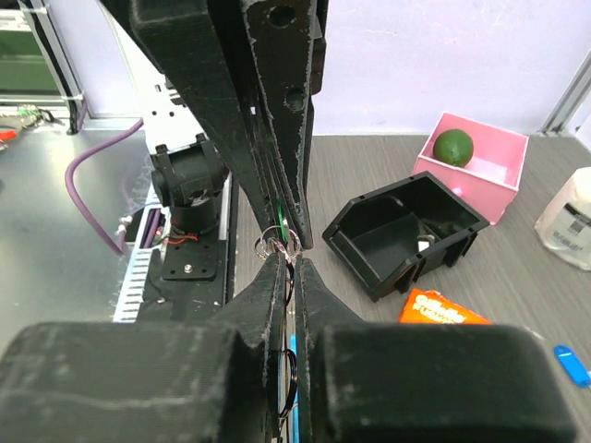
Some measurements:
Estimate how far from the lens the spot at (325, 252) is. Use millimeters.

513mm

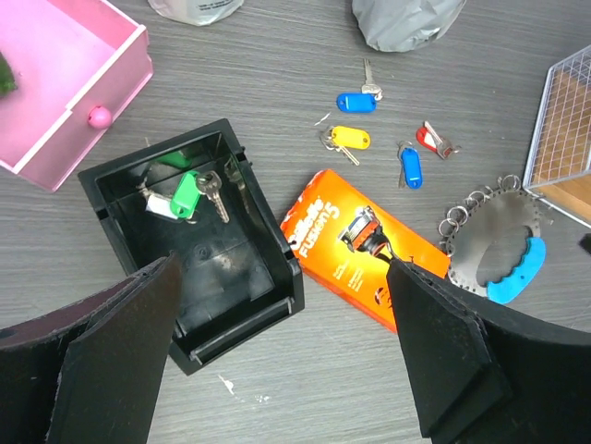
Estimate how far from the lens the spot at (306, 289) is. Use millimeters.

375mm

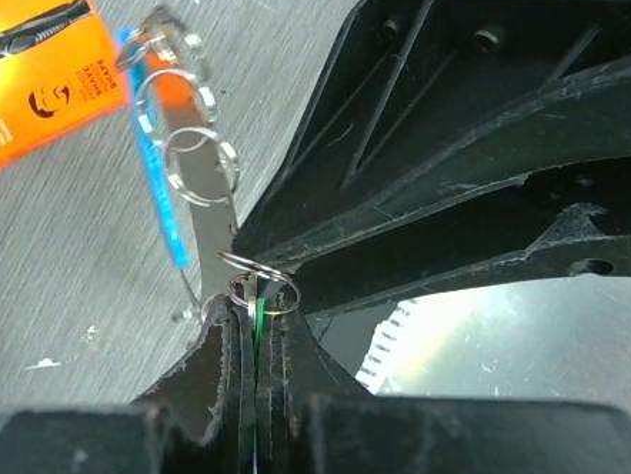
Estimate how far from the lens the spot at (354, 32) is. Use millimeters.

147mm

